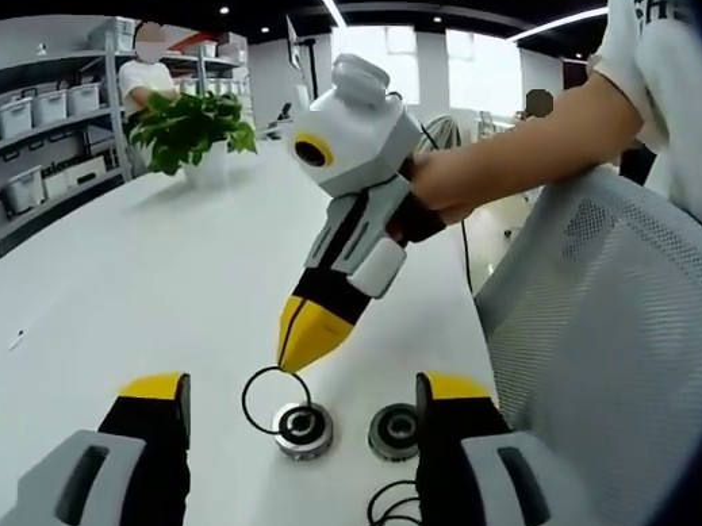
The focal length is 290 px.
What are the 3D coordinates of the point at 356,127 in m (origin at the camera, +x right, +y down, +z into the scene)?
(0.005, -0.076, 0.148)

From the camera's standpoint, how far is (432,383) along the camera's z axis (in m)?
0.101

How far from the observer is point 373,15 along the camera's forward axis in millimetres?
3842

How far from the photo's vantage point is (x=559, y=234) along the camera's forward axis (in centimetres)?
22.3

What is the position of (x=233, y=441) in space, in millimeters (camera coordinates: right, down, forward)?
(-81, 133, 168)

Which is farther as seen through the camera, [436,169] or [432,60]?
[432,60]

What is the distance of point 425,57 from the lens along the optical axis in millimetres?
4357

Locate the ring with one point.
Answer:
[272, 399]

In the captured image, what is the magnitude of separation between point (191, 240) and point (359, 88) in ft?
1.379

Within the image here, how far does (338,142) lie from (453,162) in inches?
3.41

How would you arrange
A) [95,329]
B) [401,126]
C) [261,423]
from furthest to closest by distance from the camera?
[95,329], [261,423], [401,126]

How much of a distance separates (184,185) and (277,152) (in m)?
0.509

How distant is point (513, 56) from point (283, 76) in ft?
15.537

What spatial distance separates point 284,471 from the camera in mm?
153

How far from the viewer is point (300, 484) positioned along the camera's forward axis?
14.5 centimetres

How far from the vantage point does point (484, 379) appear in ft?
0.708

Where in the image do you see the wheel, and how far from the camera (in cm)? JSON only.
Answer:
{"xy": [303, 427], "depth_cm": 16.5}

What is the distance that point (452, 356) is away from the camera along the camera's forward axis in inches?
9.51

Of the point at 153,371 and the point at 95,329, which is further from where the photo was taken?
the point at 95,329
